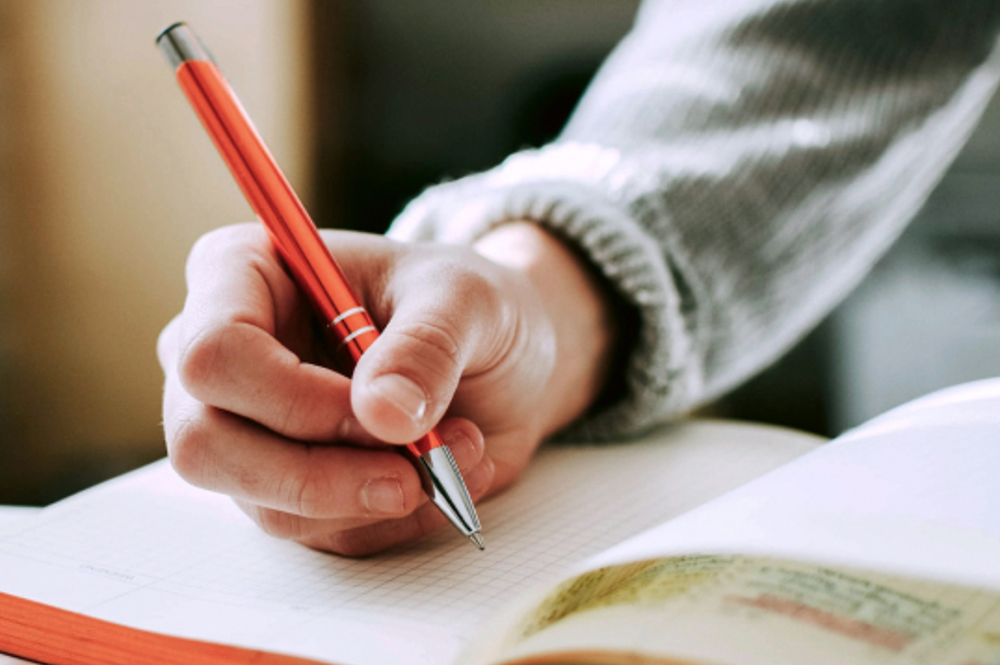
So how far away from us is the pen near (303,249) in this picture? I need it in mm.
395
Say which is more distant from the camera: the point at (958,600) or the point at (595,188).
point at (595,188)
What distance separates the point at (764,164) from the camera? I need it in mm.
526
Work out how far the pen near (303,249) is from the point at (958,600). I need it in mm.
155
